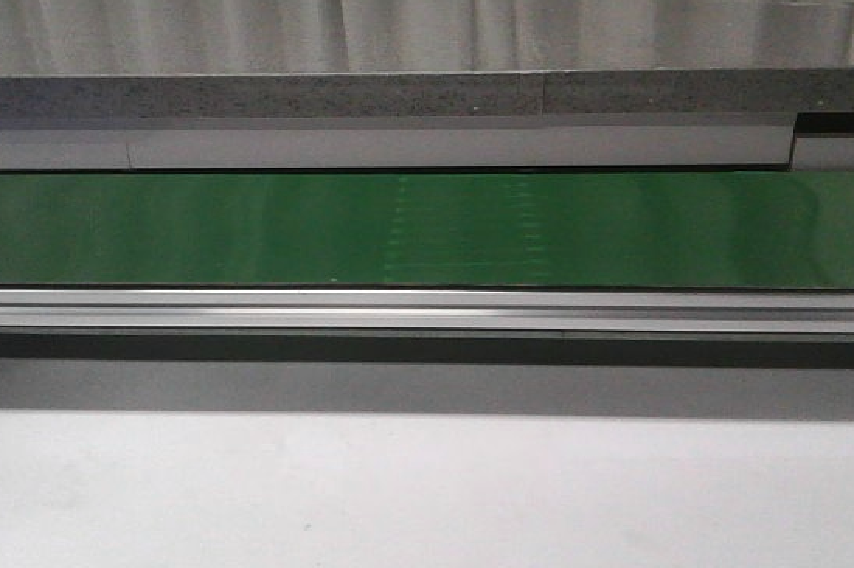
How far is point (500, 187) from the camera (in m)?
0.466
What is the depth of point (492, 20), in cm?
123.4
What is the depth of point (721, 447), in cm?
34.9
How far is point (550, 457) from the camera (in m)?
0.348
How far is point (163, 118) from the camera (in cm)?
68.4
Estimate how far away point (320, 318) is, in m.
0.367
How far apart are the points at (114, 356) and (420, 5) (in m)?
0.938
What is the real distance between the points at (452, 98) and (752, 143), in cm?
27.0
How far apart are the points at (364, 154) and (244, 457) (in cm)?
39.0
